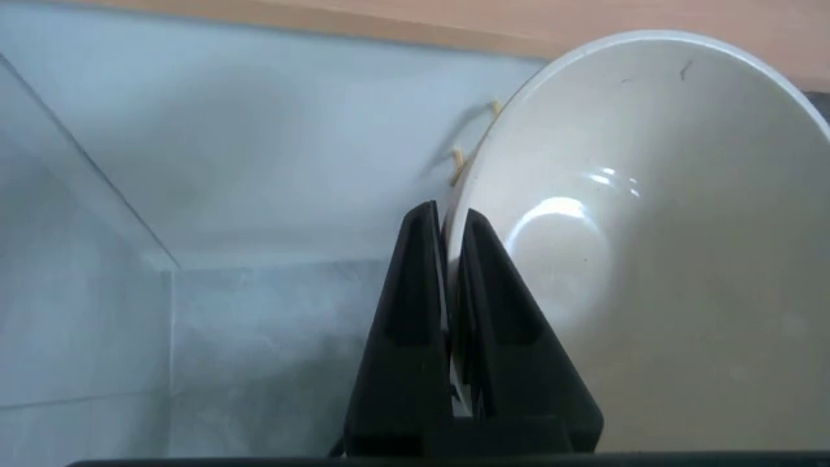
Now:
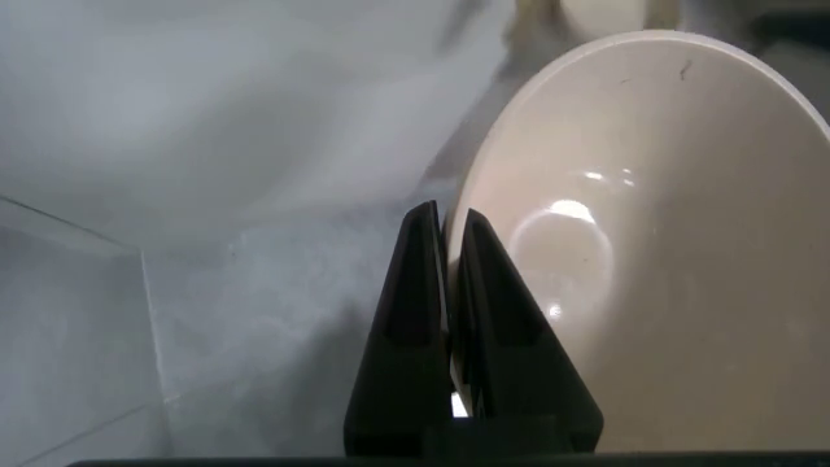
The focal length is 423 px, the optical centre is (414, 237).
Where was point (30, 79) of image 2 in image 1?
[233, 178]
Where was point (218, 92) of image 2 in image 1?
[305, 188]
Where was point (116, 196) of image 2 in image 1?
[210, 230]
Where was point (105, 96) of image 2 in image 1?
[255, 185]
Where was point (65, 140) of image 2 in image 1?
[218, 201]
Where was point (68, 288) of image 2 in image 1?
[139, 288]
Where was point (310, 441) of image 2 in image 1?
[282, 445]
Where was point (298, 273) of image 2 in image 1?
[294, 304]
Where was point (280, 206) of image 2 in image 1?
[298, 250]
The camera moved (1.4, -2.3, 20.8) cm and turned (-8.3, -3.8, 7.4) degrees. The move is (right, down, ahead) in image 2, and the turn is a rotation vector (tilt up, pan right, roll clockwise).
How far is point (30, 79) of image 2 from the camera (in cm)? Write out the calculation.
Match in image 1: (233, 178)
Lens distortion: small
With the camera's turn undone = (233, 178) rotated by (8.3, 3.8, -7.4) degrees = (251, 139)
Shift in x = 251 - 30 = 221 px
Pixels from centre = 251 - 414 = -163 px
Depth = (focal length · move right - pixels from centre · move ahead) / shift = (423 · 1.4 - (-163) · 20.8) / 221 = (592.2 - (-3390.4)) / 221 = 3982.6 / 221 = 18.0 cm
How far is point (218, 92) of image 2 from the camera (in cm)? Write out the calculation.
Match in image 1: (305, 188)
Lens distortion: small
With the camera's turn undone = (305, 188) rotated by (8.3, 3.8, -7.4) degrees = (323, 139)
Shift in x = 323 - 218 = 105 px
Pixels from centre = 323 - 414 = -91 px
Depth = (focal length · move right - pixels from centre · move ahead) / shift = (423 · 1.4 - (-91) · 20.8) / 105 = (592.2 - (-1892.8)) / 105 = 2485 / 105 = 23.7 cm
